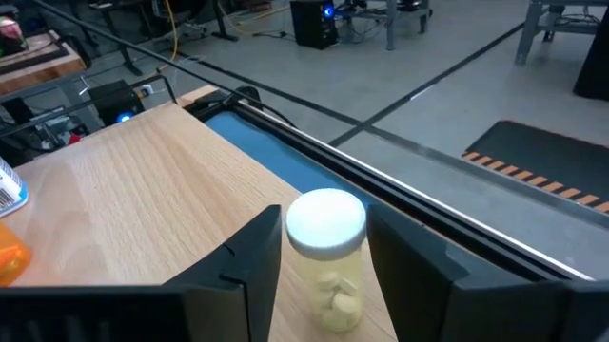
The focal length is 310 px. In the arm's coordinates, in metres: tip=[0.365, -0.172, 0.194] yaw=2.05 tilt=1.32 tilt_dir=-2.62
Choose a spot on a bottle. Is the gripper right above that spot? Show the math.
Bottle: at (326, 213)
Where the gripper would land: (332, 221)
Error right in the picture ≈ -0.001 m
Error up in the picture ≈ -0.002 m
Picture right, in the arm's axes = (cos(yaw), sin(yaw)) = (cos(2.05), sin(2.05)) = (-0.461, 0.887)
Picture up, in the arm's axes = (-sin(yaw), cos(yaw)) = (-0.887, -0.461)
Move = error right × picture right + error up × picture up = -0.001 × (-0.461, 0.887) + (-0.002) × (-0.887, -0.461) = (0.002, 0.000) m
New position = tip + move = (0.365, -0.172) + (0.002, 0.000) = (0.367, -0.172) m
Distance to move = √(0.002² + 0.000²) = 0.002 m
Lined up (within 0.02 m)? 0.002 < 0.02, so yes
